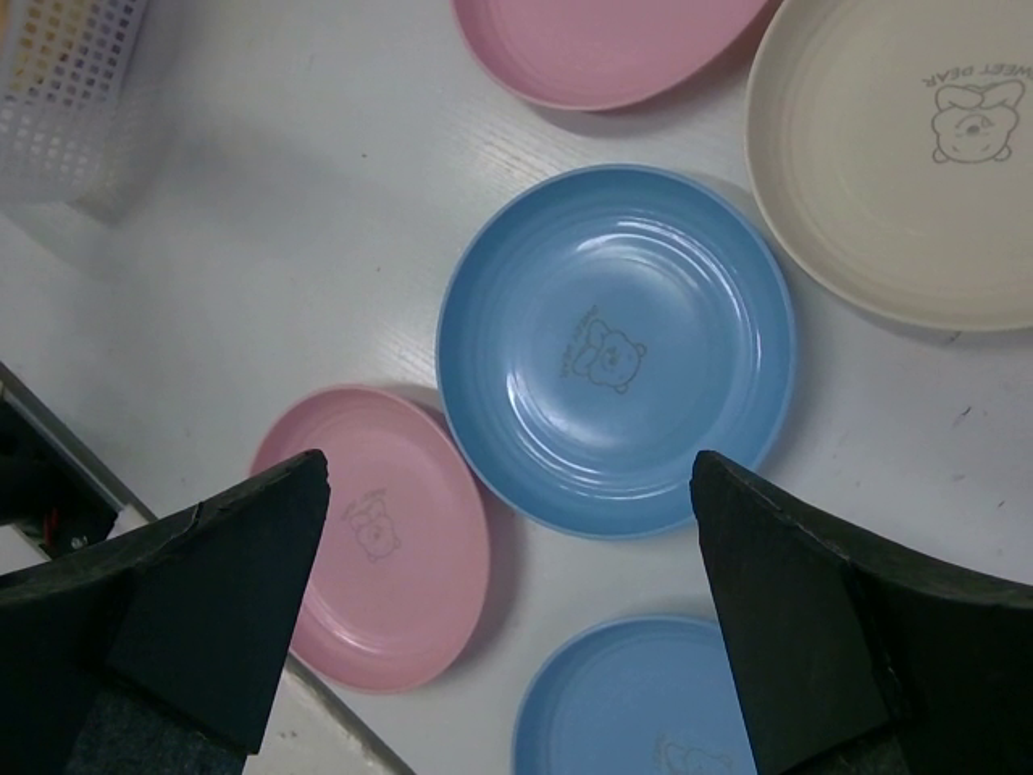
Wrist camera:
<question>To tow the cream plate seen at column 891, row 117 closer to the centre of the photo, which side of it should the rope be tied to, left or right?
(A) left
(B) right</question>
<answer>(A) left</answer>
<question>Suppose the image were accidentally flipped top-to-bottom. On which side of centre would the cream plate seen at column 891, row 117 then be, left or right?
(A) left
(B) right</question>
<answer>(B) right</answer>
